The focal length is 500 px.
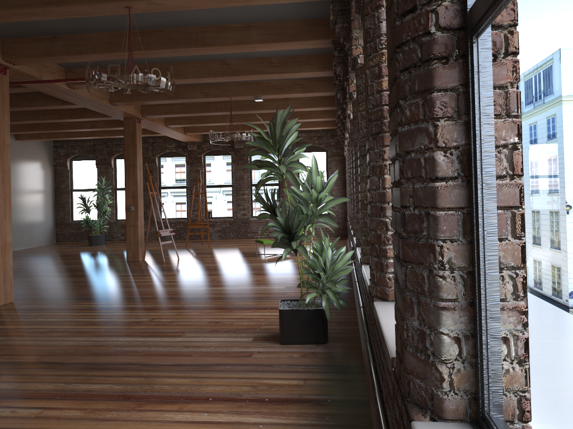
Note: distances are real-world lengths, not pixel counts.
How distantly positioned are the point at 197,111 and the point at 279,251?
3.81 m

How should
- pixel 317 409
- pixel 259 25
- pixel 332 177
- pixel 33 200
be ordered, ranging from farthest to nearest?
pixel 33 200, pixel 259 25, pixel 332 177, pixel 317 409

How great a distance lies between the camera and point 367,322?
3.66m

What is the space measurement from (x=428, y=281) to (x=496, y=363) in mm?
260

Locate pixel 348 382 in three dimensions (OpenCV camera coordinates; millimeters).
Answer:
(423, 1307, 3392)

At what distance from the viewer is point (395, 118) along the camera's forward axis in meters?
1.48

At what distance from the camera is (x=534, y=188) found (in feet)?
2.89

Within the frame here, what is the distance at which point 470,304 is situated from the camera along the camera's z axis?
4.15 ft

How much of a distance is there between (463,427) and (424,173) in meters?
0.65

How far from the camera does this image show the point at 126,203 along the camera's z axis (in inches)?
420

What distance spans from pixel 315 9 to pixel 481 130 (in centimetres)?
479

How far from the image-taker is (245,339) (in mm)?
4500

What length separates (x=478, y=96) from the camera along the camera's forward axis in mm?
1214

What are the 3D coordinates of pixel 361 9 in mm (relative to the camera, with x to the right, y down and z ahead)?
(480, -1171, 3186)

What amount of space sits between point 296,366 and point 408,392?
8.12ft

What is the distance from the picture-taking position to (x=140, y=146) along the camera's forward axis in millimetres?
10831

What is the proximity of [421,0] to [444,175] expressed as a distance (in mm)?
473

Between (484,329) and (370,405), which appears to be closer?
(484,329)

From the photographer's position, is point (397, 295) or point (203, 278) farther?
point (203, 278)

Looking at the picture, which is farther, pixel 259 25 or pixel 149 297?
pixel 149 297

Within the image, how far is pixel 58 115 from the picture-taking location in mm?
10854

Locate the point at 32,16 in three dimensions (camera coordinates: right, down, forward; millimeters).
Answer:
(-2494, -1720, 4860)

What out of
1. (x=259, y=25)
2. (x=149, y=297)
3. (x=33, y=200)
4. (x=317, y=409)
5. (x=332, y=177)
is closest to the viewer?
(x=317, y=409)
